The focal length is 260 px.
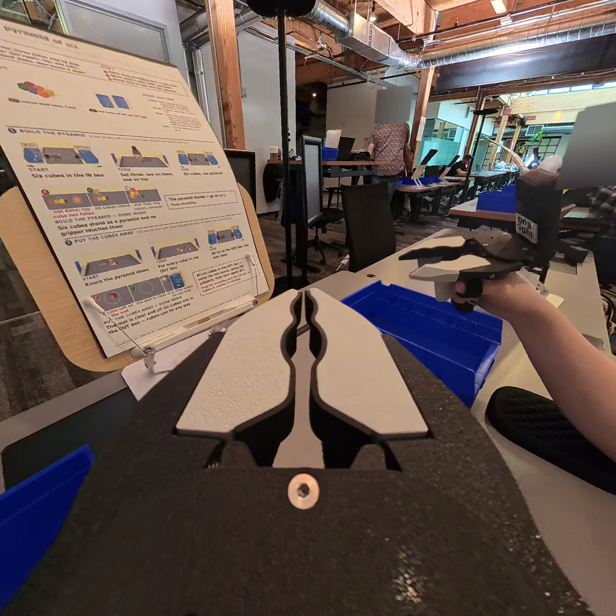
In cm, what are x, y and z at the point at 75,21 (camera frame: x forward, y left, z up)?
(253.0, 225.8, 277.8)

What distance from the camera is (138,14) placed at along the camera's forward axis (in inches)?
110.02

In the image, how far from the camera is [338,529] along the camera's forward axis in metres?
0.04

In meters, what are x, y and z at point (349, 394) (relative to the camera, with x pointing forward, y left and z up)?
(0.073, -0.011, -0.024)

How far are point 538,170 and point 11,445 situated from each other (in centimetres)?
77.5

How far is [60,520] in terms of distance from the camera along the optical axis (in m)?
0.27

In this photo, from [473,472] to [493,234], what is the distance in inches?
15.76

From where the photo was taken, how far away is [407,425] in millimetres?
66

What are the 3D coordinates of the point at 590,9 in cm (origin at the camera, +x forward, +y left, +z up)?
(360.7, -385.4, 407.5)

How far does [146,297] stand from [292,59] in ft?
21.15

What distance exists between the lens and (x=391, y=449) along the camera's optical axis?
0.06m

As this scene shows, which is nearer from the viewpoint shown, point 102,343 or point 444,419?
point 444,419

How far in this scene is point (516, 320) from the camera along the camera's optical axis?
1.202 ft

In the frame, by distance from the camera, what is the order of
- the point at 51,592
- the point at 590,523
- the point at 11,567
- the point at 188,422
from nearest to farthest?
the point at 51,592
the point at 188,422
the point at 11,567
the point at 590,523

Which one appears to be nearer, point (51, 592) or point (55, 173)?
point (51, 592)

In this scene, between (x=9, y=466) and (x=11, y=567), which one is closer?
(x=11, y=567)

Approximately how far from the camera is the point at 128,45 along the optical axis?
112.66 inches

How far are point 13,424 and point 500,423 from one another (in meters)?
0.77

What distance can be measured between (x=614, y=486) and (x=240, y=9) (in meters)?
4.59

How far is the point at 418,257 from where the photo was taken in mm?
369

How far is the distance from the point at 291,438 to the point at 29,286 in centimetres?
37.9

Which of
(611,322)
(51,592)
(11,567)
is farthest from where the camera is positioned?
(611,322)

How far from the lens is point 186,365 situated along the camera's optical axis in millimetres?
81
